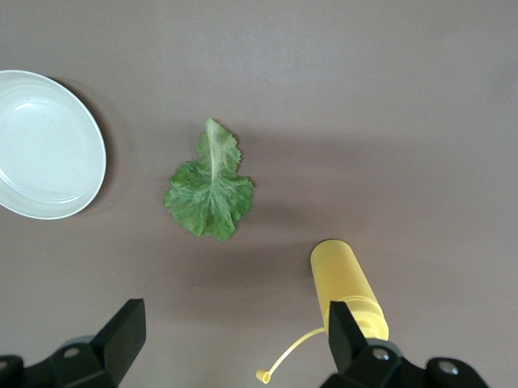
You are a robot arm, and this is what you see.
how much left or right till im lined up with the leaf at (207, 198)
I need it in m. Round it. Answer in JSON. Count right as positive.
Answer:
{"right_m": -0.06}
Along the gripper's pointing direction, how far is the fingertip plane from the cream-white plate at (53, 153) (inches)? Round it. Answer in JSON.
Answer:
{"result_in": 11}
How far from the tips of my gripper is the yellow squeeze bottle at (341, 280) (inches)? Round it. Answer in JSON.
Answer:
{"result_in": 9}
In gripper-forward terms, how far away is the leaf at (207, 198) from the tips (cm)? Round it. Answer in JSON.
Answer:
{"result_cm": 28}
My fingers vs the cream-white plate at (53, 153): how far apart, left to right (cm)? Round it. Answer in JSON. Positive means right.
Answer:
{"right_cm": -28}
